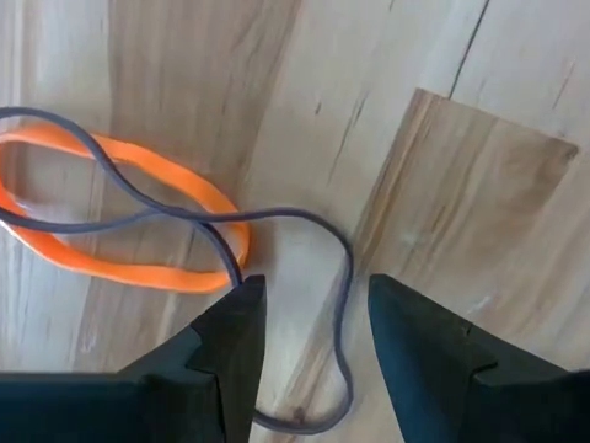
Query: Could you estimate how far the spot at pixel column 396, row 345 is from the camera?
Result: 0.086 metres
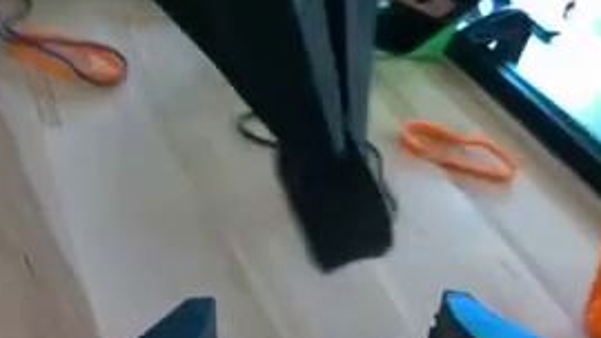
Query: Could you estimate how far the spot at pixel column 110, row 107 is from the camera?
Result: 0.404 metres
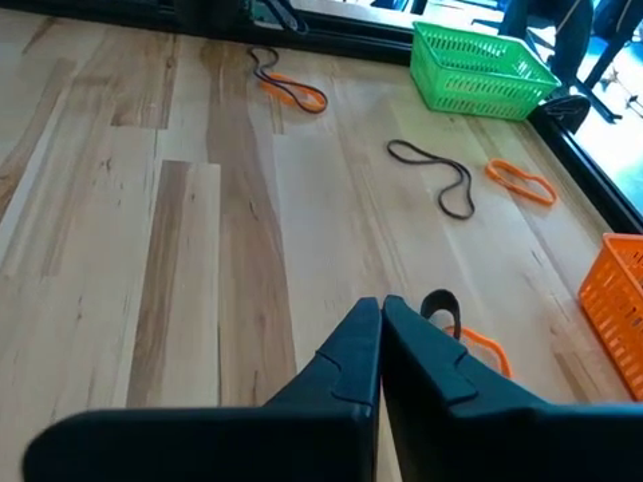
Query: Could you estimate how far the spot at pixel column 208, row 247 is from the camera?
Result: 0.296 metres
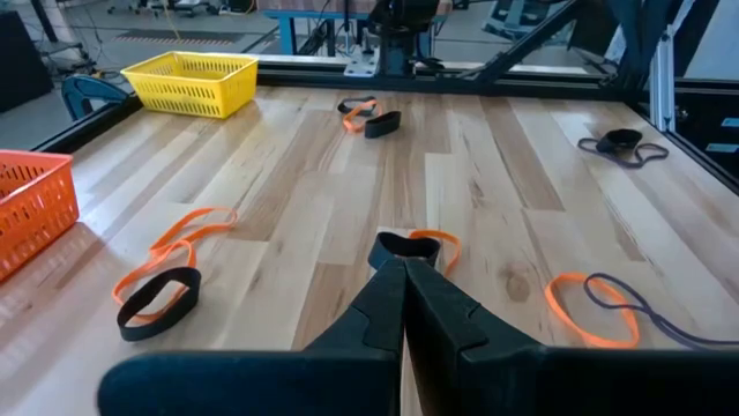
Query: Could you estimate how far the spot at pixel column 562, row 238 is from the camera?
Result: 0.320 metres
